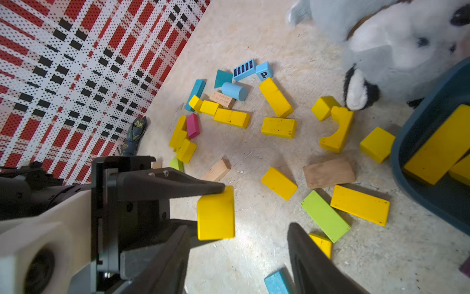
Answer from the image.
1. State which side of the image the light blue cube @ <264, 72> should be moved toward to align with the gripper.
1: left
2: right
1
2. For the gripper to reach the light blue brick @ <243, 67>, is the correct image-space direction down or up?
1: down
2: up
2
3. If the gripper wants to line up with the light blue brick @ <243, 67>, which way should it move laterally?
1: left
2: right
2
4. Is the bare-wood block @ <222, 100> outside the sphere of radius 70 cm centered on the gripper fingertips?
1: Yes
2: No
2
